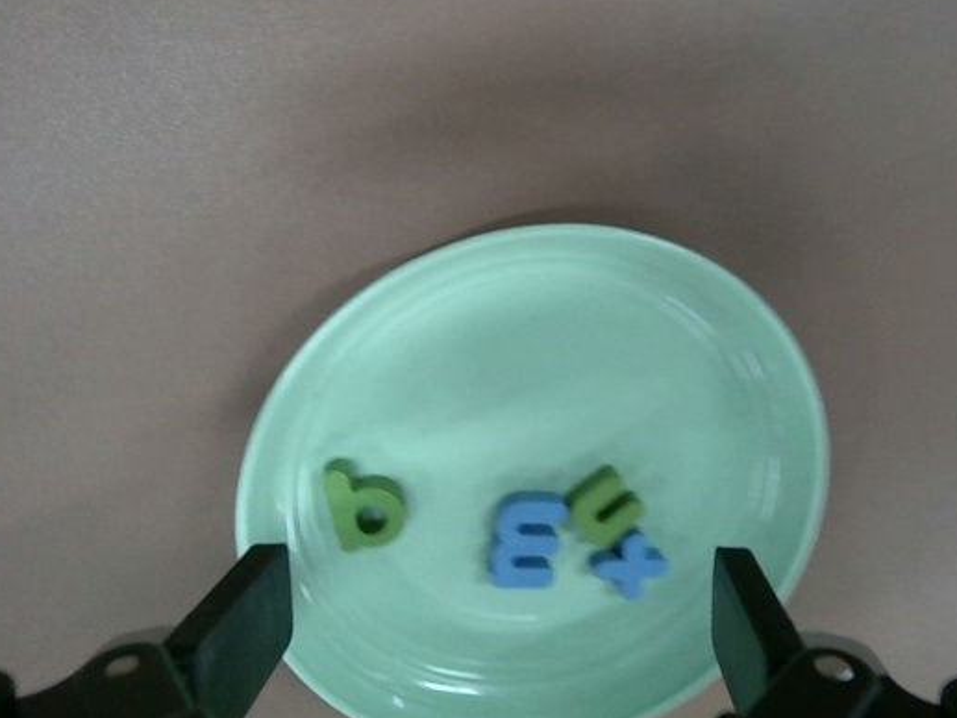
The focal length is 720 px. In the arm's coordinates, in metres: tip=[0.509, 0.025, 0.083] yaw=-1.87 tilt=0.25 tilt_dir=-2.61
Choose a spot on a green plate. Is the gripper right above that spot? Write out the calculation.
Green plate: at (541, 420)
Spot straight below the gripper: (467, 430)
Error right in the image ≈ 0.026 m
Error up in the image ≈ 0.001 m
Image right, in the arm's axes = (cos(yaw), sin(yaw)) = (cos(-1.87), sin(-1.87)) = (-0.295, -0.956)
Image up, in the arm's axes = (-sin(yaw), cos(yaw)) = (0.956, -0.295)
Move = error right × image right + error up × image up = 0.026 × (-0.295, -0.956) + 0.001 × (0.956, -0.295) = (-0.007, -0.025) m
New position = tip + move = (0.509, 0.025) + (-0.007, -0.025) = (0.502, 0.000) m
Length of the move = √((-0.007)² + (-0.025)²) = 0.026 m
Lined up (within 0.02 m)? 0.026 ≥ 0.02, so no
